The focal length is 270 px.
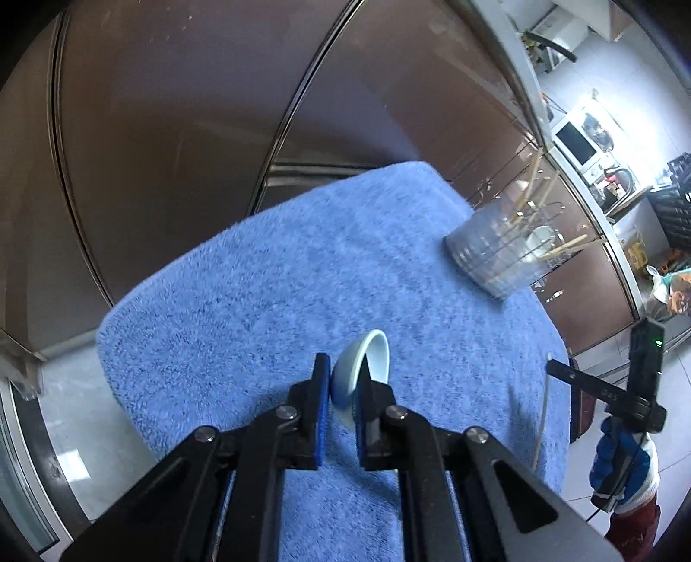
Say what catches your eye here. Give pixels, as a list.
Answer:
- microwave (577,142)
- pale blue ceramic spoon (372,359)

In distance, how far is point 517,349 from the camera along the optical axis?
31.8cm

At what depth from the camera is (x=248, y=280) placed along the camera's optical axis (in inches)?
6.79

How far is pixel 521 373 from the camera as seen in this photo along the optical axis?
0.296 meters

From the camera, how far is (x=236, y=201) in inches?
13.30

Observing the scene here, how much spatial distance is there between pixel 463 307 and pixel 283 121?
0.988 feet

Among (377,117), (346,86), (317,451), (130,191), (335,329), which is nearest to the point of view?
(317,451)

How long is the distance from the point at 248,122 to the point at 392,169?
0.747 ft

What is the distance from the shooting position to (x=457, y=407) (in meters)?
0.208

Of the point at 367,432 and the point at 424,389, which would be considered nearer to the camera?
the point at 367,432

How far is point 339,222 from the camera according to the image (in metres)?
0.245

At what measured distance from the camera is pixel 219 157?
255 millimetres

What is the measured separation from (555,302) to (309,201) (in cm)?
252.1

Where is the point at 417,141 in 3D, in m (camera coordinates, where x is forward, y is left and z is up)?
(0.419, -0.140, 0.274)

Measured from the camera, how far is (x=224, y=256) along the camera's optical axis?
0.170 m

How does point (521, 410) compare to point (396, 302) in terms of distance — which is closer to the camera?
point (396, 302)

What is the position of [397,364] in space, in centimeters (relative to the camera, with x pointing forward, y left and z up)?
(19.9, -4.4, -5.8)

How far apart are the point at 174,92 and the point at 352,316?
25.6 cm
